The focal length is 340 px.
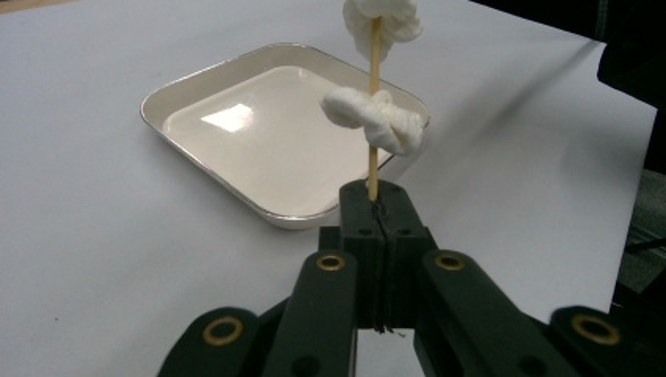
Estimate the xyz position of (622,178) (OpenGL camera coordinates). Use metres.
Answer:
(0.204, 0.007, -0.238)

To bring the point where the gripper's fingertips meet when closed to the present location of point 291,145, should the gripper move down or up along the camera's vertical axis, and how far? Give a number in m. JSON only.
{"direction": "up", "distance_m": 0.036}

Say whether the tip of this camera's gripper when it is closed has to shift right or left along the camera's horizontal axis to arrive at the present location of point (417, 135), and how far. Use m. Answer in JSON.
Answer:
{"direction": "right", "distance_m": 0.018}

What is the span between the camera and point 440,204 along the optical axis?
204 millimetres

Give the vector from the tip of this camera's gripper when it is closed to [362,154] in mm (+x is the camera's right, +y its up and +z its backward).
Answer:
(9, 30, -111)

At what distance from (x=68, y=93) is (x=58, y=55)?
6.1 centimetres

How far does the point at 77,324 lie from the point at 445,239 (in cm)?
17.5

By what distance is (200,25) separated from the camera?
1.109ft

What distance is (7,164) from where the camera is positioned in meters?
0.192

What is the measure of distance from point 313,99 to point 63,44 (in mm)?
221

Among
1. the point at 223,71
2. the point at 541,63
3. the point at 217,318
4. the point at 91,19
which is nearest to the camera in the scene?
the point at 217,318

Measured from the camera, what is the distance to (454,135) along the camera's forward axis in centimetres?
25.4

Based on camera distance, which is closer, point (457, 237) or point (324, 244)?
point (324, 244)

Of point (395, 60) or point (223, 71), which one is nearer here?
point (223, 71)

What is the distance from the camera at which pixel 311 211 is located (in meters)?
0.189

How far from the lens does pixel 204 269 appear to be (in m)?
0.160

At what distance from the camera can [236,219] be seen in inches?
7.16

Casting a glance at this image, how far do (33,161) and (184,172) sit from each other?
8.5cm

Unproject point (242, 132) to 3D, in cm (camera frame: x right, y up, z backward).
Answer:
(-6.0, 3.7, -22.7)

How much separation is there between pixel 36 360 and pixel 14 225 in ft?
0.246

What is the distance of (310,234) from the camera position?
0.588 ft

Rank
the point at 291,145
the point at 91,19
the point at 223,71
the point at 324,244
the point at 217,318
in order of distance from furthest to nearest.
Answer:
1. the point at 91,19
2. the point at 223,71
3. the point at 291,145
4. the point at 324,244
5. the point at 217,318

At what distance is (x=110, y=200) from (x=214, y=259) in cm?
7.1

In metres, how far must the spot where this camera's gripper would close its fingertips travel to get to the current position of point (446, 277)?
0.050

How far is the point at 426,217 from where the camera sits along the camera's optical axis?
0.643ft

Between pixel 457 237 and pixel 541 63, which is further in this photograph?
pixel 541 63

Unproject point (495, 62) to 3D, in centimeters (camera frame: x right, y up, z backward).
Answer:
(16.7, 13.1, -35.0)
